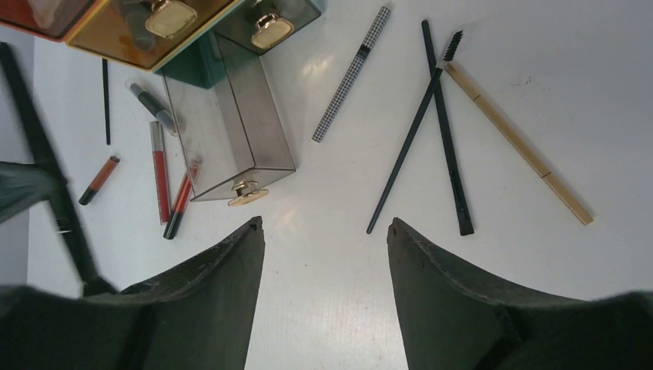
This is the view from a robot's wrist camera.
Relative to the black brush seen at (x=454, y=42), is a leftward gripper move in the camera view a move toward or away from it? away from
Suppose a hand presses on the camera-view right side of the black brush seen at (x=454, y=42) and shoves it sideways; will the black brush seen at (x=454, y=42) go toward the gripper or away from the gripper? toward the gripper
